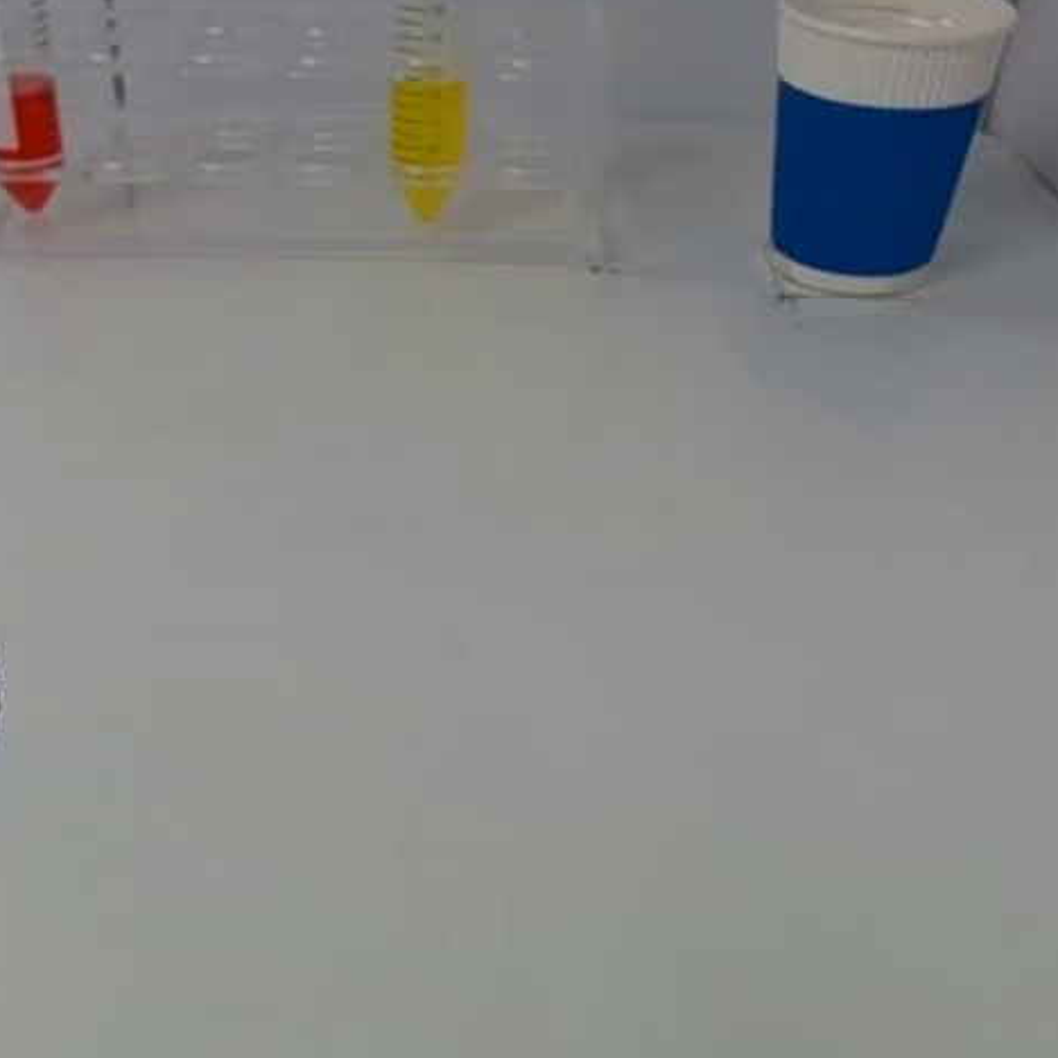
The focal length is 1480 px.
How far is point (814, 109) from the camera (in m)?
0.49
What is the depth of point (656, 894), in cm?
29.6
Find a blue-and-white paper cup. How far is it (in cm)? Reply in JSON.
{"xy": [889, 48], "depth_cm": 46.0}
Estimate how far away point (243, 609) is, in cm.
37.0
